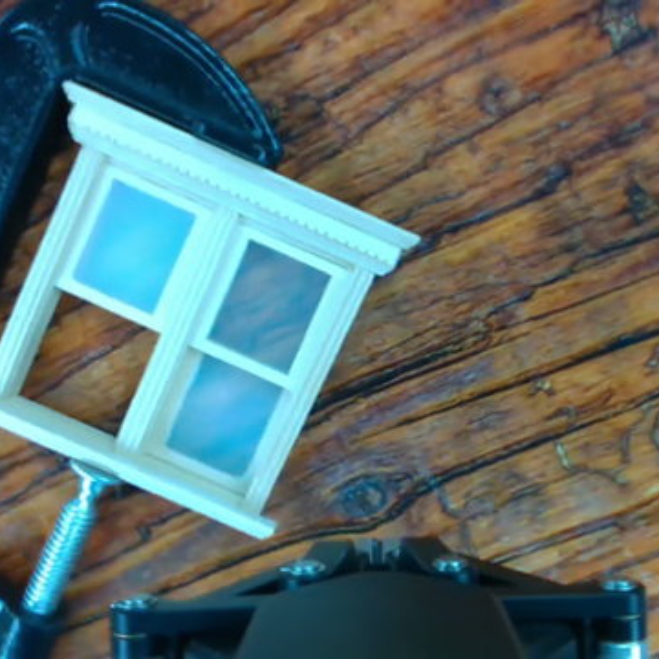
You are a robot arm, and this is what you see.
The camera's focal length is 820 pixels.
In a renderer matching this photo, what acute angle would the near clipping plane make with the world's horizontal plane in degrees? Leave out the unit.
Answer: 8
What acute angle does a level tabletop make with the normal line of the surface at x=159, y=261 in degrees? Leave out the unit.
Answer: 88
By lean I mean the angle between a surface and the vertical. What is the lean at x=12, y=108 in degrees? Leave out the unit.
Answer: 86
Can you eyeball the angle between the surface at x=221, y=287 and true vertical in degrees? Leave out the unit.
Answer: 66
